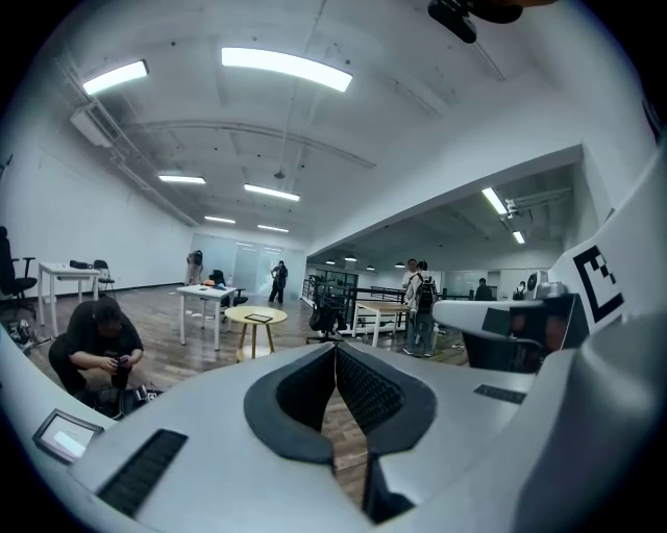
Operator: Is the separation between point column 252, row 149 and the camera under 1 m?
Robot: No.
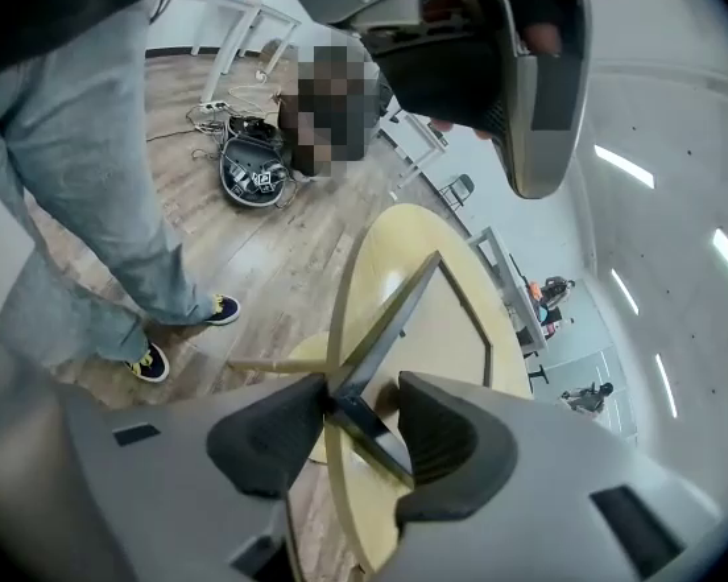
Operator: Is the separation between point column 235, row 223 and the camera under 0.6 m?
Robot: No.
